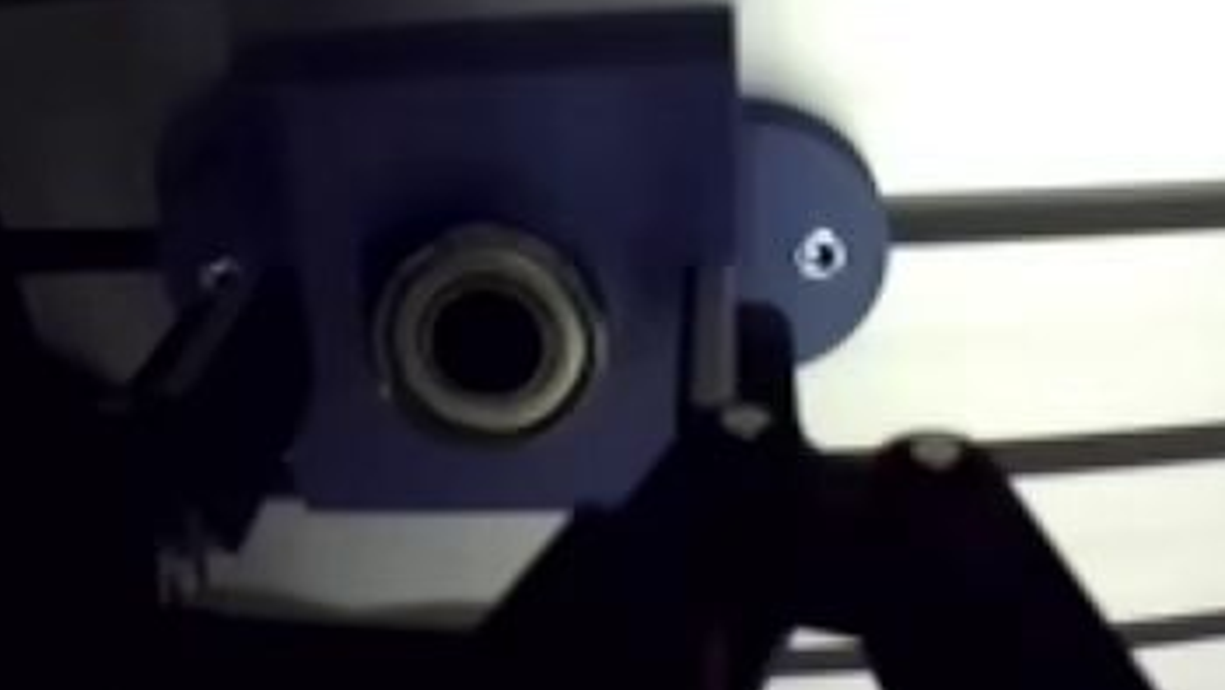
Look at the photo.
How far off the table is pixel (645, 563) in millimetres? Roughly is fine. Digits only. 109
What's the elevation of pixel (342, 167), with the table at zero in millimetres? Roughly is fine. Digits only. 25
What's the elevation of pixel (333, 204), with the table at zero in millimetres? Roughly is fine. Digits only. 25
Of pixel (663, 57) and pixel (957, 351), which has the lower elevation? pixel (957, 351)
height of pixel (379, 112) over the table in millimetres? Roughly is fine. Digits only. 25
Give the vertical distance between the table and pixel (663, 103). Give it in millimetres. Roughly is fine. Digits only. 24
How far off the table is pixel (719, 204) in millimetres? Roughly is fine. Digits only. 25
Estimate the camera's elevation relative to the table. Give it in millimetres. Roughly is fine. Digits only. 191
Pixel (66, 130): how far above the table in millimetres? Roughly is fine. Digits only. 0
